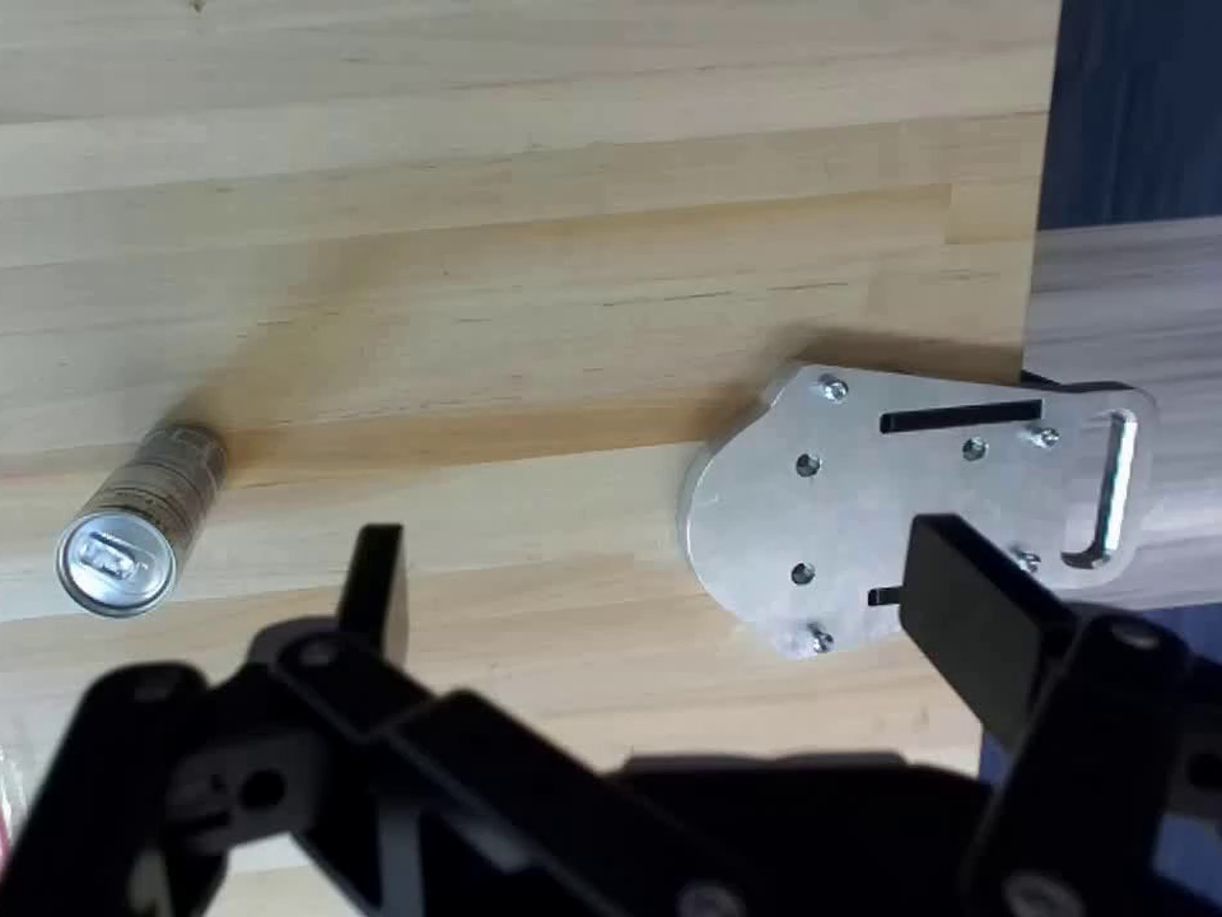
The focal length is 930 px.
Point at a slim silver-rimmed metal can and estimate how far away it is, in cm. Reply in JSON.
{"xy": [129, 536], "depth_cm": 40.4}
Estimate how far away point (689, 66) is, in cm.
48.6
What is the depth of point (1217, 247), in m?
1.33
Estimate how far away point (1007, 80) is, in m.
0.50
